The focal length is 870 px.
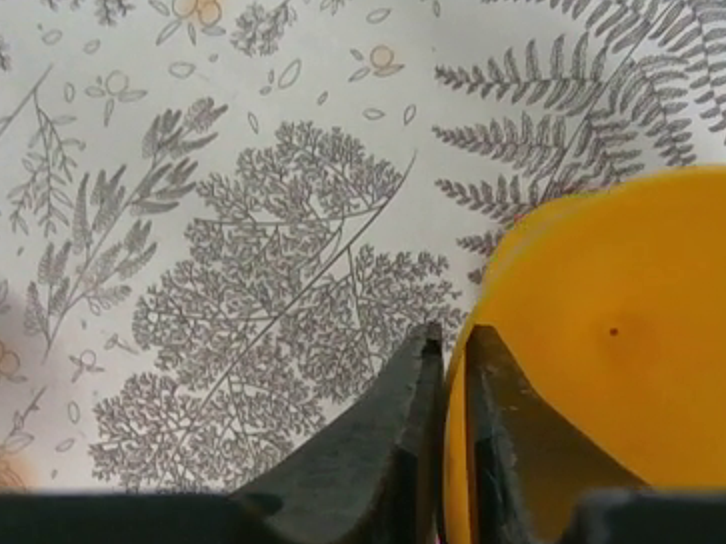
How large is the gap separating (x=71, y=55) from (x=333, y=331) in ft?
0.441

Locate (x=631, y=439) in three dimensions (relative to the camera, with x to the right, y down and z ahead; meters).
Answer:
(0.058, 0.036, 0.184)

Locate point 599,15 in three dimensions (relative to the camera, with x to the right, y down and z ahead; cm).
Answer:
(7.8, -8.5, 27.6)

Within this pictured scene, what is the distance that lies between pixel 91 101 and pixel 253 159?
0.204 feet

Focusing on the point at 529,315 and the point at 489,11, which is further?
the point at 489,11

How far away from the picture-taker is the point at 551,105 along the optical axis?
0.922 feet

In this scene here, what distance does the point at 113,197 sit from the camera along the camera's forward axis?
1.029 ft

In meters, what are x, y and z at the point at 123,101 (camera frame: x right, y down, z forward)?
(-0.083, -0.060, 0.311)

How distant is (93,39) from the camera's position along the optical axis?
1.024 feet

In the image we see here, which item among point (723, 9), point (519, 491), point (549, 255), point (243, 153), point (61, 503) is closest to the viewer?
point (61, 503)

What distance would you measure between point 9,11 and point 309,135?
0.118 meters

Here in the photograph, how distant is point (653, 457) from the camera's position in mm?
183

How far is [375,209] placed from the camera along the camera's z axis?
0.295m

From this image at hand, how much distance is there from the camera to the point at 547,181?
28.3cm

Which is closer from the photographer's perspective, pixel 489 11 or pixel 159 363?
pixel 489 11

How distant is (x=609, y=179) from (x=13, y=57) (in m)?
0.214

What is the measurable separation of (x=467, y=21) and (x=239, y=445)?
165 mm

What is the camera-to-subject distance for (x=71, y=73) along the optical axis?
1.031 feet

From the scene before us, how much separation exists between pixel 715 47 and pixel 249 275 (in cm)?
17.4

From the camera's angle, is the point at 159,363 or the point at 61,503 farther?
the point at 159,363

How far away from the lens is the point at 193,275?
30.9 cm

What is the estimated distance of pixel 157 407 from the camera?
12.37 inches

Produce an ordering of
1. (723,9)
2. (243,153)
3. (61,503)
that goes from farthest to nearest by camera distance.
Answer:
1. (243,153)
2. (723,9)
3. (61,503)
